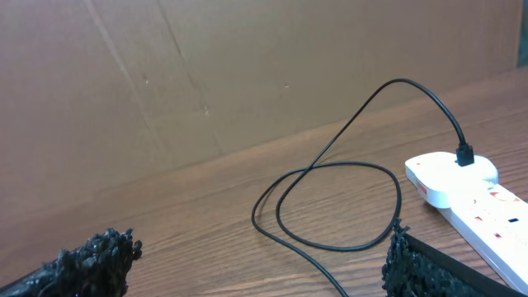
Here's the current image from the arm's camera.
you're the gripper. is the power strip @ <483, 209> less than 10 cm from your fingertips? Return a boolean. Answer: false
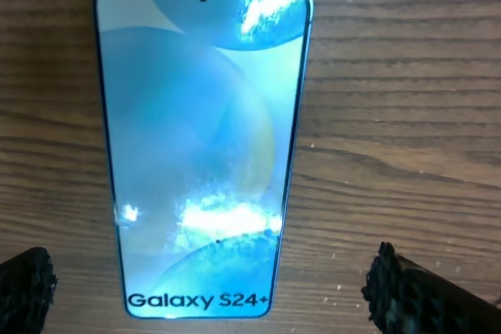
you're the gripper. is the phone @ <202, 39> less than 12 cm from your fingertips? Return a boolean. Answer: true
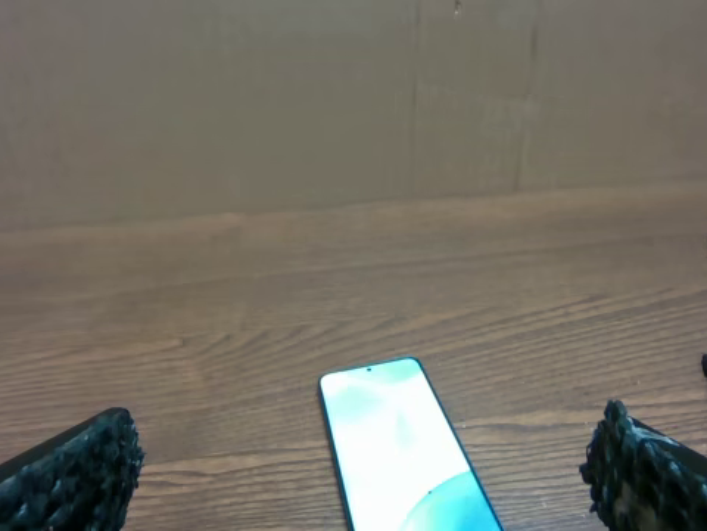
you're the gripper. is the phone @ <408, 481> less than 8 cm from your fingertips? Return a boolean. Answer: false
